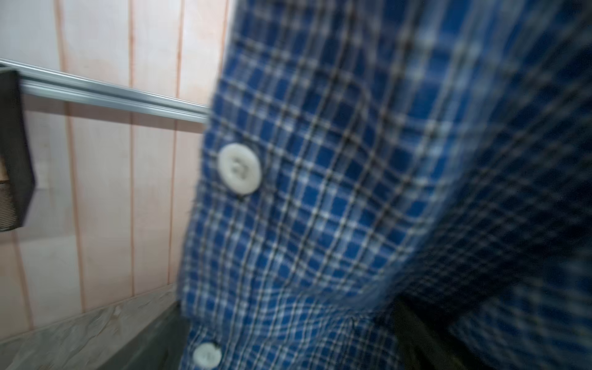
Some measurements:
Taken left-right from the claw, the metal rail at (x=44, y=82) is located 29.3 cm to the left.
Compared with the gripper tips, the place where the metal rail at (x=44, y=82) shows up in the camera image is higher.
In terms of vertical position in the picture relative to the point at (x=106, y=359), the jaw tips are further up.
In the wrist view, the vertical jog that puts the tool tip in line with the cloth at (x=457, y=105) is 8.3 cm up.
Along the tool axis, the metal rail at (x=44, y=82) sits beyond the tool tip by 22.0 cm.
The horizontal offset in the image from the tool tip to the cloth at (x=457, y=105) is 3.3 cm to the right.
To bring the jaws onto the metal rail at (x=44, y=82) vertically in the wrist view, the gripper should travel 8.5 cm up.
